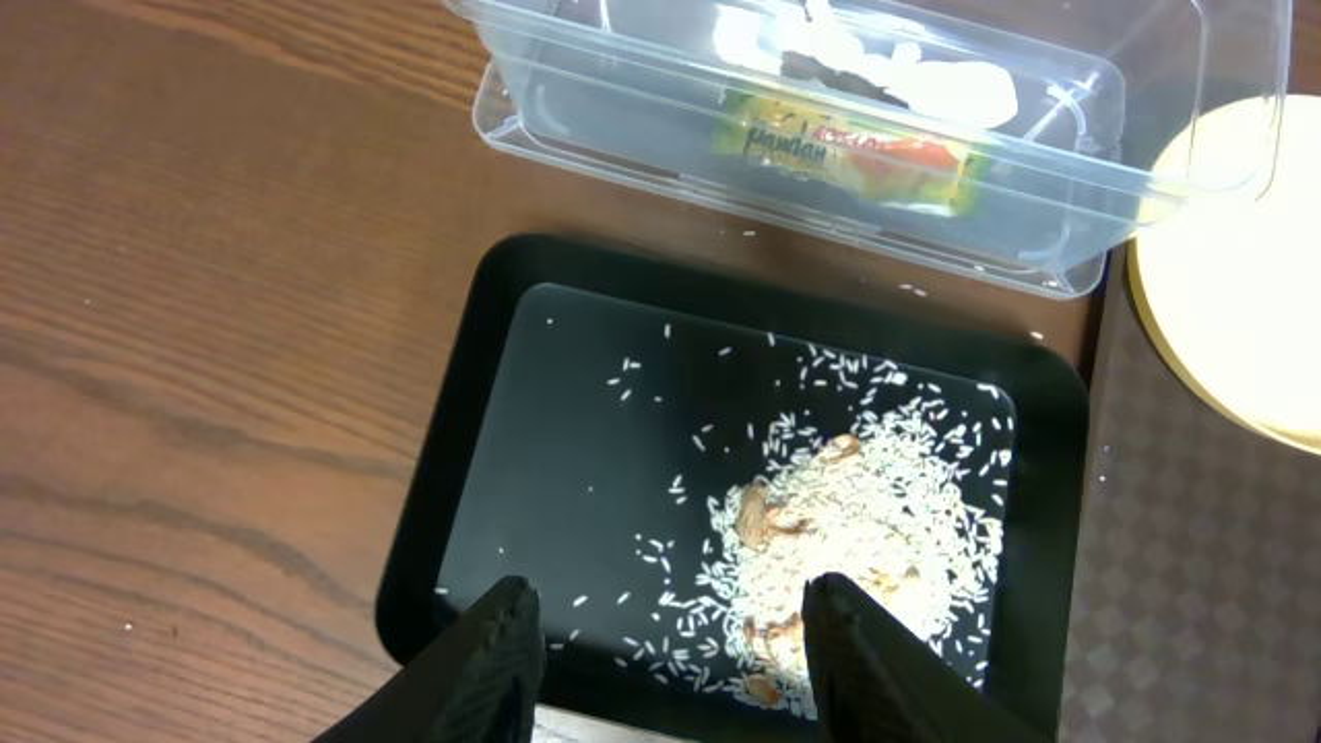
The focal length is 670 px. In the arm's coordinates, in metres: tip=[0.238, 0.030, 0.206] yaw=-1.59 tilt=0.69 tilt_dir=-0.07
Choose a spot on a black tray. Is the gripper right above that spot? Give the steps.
Black tray: pixel (574, 461)
Spot straight below the gripper: (641, 557)
Offset right in the image ~ -0.032 m
Offset up in the image ~ 0.042 m
Image right, in the arm's axes = (cos(yaw), sin(yaw)) = (cos(-1.59), sin(-1.59)) = (-0.019, -1.000)
Image up, in the arm's axes = (-sin(yaw), cos(yaw)) = (1.000, -0.019)
Move = offset right * image right + offset up * image up = -0.032 * (-0.019, -1.000) + 0.042 * (1.000, -0.019) = (0.043, 0.031) m
Goal = tip + move = (0.238, 0.030) + (0.043, 0.031) = (0.281, 0.061) m
Distance to move = sqrt(0.043**2 + 0.031**2) = 0.053 m
Lined up (within 0.02 m)? 0.053 >= 0.02, so no
